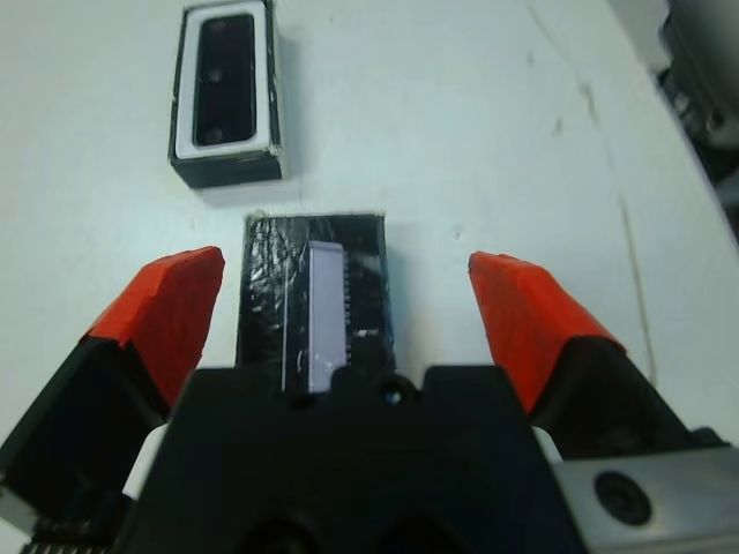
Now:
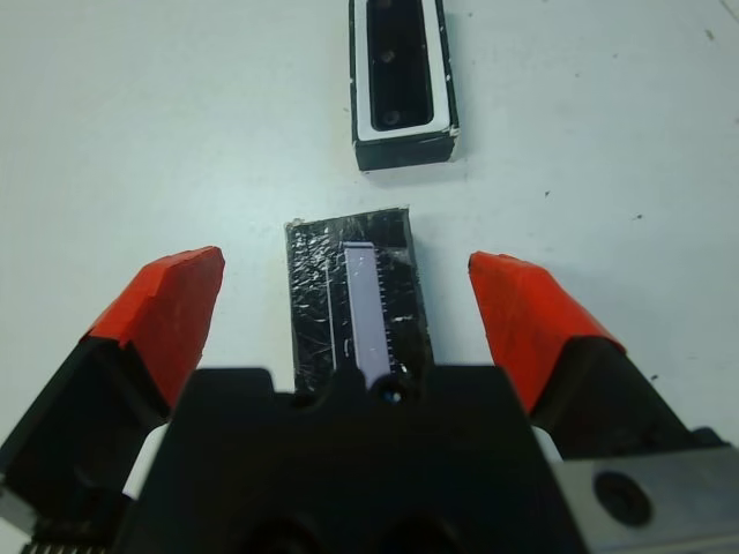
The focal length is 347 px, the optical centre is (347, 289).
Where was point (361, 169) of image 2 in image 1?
[193, 187]
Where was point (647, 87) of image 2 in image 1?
[466, 109]
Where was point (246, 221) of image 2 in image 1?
[67, 247]
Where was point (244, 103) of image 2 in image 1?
[78, 122]
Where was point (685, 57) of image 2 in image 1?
[503, 79]
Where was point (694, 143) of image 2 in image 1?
[508, 159]
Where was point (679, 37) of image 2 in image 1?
[499, 61]
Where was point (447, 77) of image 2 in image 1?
[271, 98]
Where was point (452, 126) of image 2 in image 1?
[272, 145]
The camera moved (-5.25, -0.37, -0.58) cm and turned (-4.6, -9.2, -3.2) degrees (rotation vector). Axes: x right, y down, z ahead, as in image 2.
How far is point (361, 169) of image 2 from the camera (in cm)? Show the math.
Same point in image 1: (193, 187)
Lens distortion: small
Without the rotation = (193, 187) rotated by (4.6, 9.2, 3.2) degrees = (259, 156)
Disparity in x = 259 - 361 = -102 px
Pixels from centre = 259 - 347 = -88 px
Depth = (focal length * move right - pixels from centre * move ahead) / disparity = (347 * (-5.25) - (-88) * (-0.58)) / (-102) = (-1821.75 - 51.04) / (-102) = -1872.79 / (-102) = 18.4 cm
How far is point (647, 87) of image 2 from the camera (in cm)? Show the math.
Same point in image 1: (466, 109)
Lens distortion: too large to triangulate
Depth by eye ~ 16.7 cm
